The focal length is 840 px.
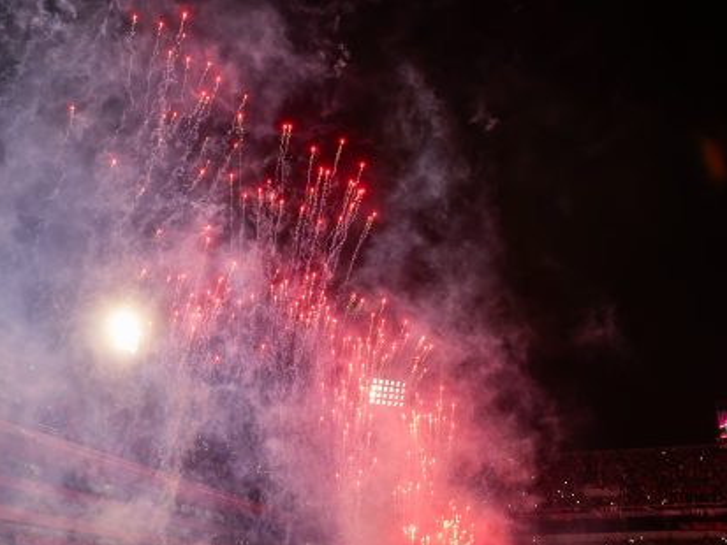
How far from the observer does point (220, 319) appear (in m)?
31.2

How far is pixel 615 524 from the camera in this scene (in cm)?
5891

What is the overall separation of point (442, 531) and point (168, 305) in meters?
28.7

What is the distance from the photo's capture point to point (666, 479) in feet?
198

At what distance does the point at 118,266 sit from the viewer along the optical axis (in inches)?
1145

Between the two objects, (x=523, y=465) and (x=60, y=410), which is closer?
(x=60, y=410)

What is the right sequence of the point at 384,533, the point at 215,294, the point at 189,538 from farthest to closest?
the point at 384,533 → the point at 189,538 → the point at 215,294

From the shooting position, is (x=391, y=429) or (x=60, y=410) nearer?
(x=60, y=410)

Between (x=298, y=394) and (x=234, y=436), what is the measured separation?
7285mm

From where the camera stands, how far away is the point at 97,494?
3420 cm

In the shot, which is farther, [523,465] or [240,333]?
[523,465]

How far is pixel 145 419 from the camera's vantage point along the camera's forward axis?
124 ft

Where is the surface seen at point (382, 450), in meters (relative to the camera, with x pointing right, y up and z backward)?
(1.02, -9.54, -45.08)

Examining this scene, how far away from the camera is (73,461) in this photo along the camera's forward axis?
32563mm

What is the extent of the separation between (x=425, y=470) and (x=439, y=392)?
471 centimetres

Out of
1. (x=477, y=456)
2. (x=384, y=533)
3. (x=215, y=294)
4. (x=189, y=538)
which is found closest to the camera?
(x=215, y=294)

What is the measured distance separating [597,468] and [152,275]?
1727 inches

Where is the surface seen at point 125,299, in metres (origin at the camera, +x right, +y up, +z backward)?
(-8.54, -0.99, -30.10)

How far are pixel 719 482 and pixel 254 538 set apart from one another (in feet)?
113

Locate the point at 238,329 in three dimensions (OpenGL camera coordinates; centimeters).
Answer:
(-479, -219, -3211)

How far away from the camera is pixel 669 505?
192 feet

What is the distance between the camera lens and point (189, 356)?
3414 cm

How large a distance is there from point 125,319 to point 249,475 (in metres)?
16.6
